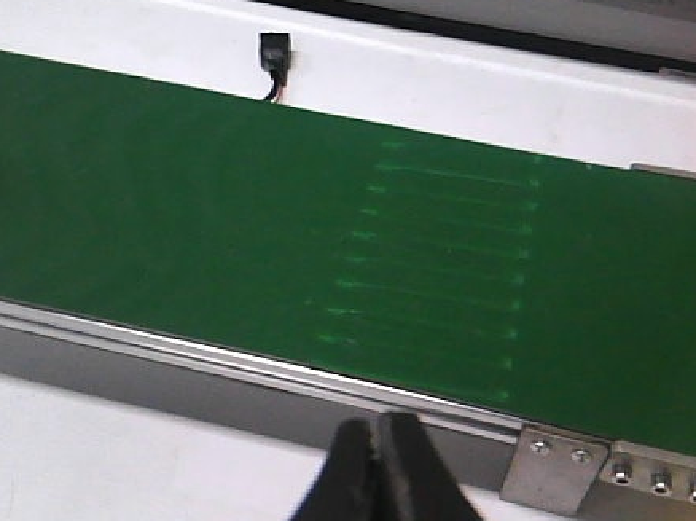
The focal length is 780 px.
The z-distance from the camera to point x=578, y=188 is 37.5 centimetres.
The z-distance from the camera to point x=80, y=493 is 35.7 centimetres.
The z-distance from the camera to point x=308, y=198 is 37.1 centimetres.
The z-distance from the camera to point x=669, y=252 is 35.2 centimetres.
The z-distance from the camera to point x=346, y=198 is 37.1 centimetres.
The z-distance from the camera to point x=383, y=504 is 8.9 centimetres.
